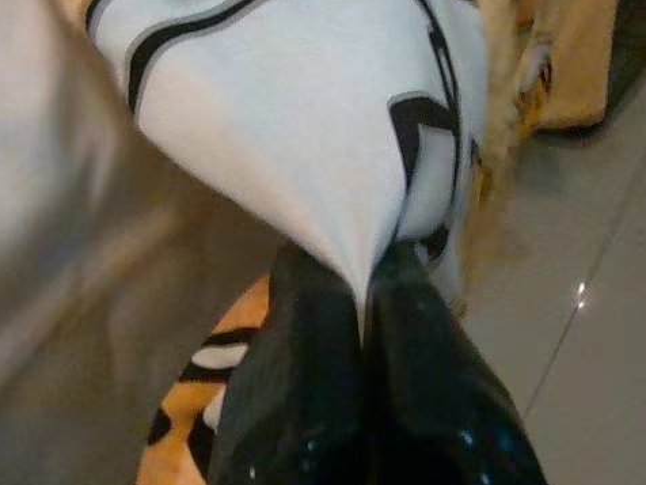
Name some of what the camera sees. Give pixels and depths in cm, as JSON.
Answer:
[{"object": "blanket", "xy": [287, 90], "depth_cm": 9.3}]

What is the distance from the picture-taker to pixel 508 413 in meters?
0.064

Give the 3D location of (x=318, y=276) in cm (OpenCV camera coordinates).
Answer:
(-0.1, 0.5, 7.6)

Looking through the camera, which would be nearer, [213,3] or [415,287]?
[415,287]

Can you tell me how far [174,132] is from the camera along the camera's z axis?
0.095 meters

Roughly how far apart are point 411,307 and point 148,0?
0.285ft

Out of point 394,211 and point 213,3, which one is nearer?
point 394,211

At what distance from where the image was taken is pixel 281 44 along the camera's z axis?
0.095 metres

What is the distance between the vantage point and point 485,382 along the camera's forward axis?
0.065m

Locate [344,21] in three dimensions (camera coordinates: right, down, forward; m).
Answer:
(0.004, -0.041, 0.099)

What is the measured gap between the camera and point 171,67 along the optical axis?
96 mm

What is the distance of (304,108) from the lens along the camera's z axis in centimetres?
9.2

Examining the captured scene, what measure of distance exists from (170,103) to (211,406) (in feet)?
0.183

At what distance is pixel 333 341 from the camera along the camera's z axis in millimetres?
68

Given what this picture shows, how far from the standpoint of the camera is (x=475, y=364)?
0.067 m

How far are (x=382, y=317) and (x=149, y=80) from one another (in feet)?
0.201
